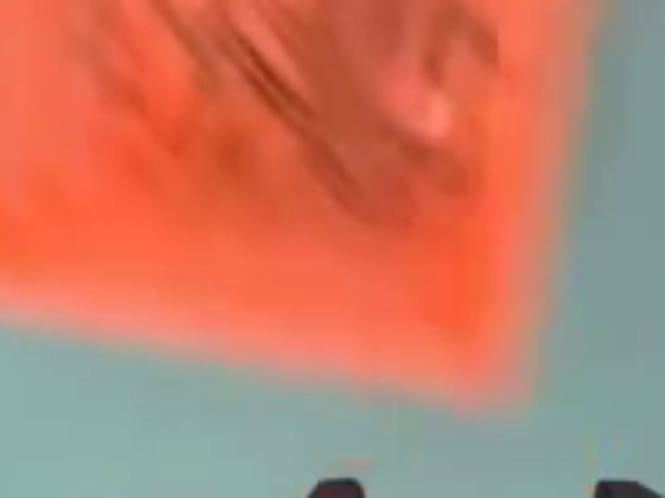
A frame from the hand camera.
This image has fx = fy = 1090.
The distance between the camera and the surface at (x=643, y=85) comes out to 23.8 centimeters.
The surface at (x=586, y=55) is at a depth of 24.0 centimeters.
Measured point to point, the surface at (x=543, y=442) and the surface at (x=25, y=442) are 13.3 centimeters apart.
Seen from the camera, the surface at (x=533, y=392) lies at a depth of 25.0 centimeters.
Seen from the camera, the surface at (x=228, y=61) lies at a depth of 25.1 centimeters.
